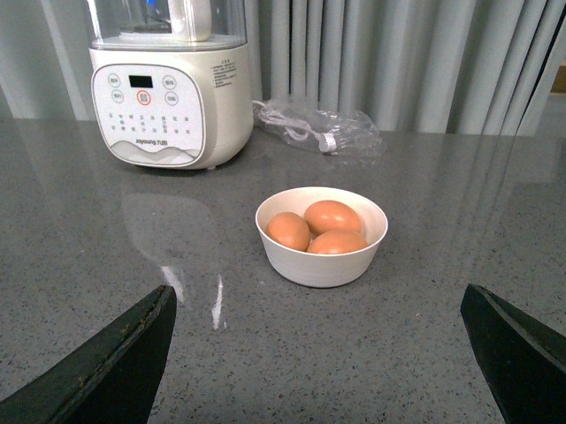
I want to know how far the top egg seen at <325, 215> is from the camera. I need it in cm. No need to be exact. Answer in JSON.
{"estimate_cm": 34}

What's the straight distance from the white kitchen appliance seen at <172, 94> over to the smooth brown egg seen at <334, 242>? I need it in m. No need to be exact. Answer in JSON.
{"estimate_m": 0.28}

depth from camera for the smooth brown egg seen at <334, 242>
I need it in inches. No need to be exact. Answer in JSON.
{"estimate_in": 11}

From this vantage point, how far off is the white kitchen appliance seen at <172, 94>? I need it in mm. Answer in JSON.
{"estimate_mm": 431}

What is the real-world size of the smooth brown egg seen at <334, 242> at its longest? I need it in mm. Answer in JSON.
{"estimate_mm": 47}

